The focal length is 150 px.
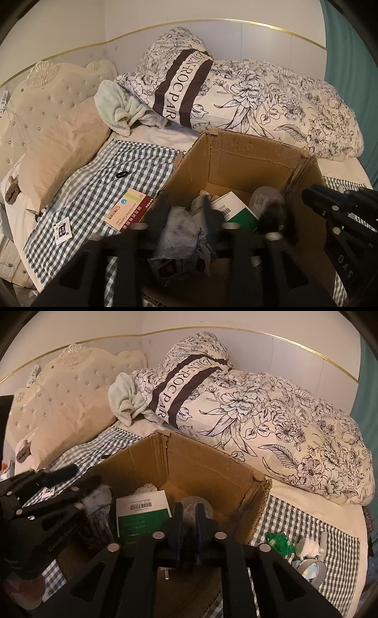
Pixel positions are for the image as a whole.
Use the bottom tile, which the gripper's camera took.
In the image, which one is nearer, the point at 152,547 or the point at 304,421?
the point at 152,547

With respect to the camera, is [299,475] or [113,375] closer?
[299,475]

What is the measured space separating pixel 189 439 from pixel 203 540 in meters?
0.205

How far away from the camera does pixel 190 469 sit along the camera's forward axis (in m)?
0.295

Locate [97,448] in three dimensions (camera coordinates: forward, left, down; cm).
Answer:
(46.4, 34.0, -7.8)

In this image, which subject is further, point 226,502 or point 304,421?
point 304,421

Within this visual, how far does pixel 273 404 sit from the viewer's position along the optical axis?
37.4 centimetres

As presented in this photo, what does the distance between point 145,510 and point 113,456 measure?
0.105 metres

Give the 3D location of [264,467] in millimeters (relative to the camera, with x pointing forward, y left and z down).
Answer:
(383, -219, -5)

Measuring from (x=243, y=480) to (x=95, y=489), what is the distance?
0.237m

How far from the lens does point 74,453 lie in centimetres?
41.1

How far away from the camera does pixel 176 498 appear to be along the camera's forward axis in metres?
0.338

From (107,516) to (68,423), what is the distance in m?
0.508

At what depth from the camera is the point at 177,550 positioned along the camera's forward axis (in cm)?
7.2

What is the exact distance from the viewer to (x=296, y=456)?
33.6 centimetres

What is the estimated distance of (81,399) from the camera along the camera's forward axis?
0.529m

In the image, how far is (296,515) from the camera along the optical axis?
0.302 m
